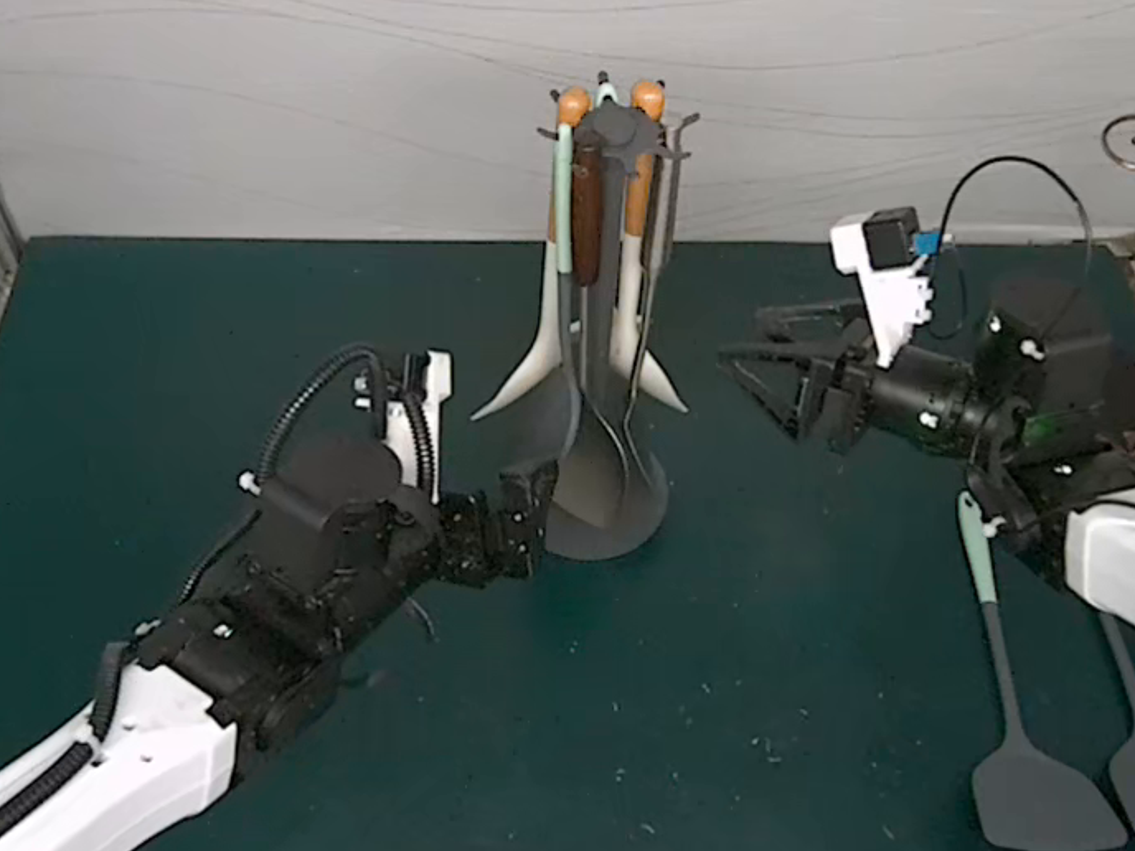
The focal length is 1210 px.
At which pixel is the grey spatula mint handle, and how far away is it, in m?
(1026, 802), 0.853 m
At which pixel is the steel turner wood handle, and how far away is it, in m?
(601, 136), 0.737 m
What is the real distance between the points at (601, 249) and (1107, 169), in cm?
36.8
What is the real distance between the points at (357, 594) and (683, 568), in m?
0.473
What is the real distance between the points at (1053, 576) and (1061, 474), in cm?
5.7
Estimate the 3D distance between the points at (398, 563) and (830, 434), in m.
0.278
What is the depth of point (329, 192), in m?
1.215
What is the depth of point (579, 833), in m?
0.861
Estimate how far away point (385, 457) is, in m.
0.630
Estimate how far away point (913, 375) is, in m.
0.746
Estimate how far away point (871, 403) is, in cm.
75.1
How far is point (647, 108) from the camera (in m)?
0.761
